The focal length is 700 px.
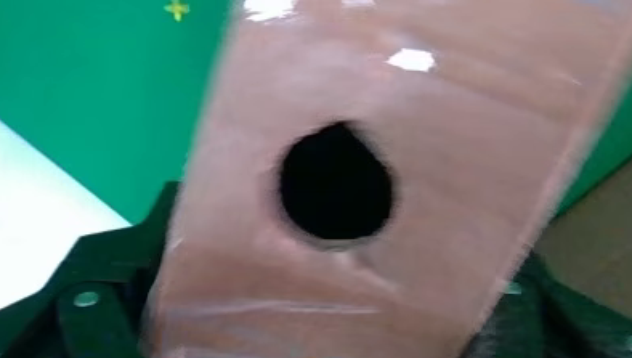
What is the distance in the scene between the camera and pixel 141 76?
0.362m

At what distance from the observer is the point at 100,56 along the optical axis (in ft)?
1.186

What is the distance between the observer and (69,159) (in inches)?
15.60

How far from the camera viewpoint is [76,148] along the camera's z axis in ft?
1.287
